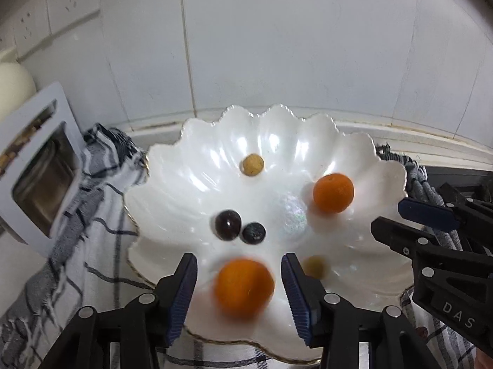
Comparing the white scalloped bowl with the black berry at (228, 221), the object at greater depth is the white scalloped bowl.
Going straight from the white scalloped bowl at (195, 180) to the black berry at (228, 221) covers 7 centimeters.
